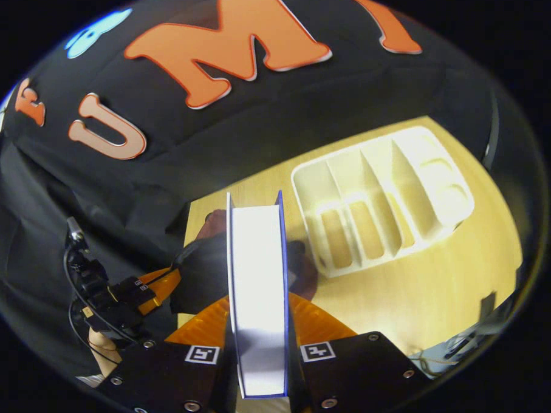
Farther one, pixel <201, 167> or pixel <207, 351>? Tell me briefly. Looks like pixel <201, 167>.
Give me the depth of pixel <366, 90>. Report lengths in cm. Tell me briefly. Maybe 40.0 cm.
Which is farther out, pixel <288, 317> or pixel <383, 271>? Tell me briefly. Pixel <383, 271>, by depth.
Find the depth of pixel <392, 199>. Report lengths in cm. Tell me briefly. 47.2 cm from the camera.
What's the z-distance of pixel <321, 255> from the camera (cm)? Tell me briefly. Estimated at 45.6 cm.
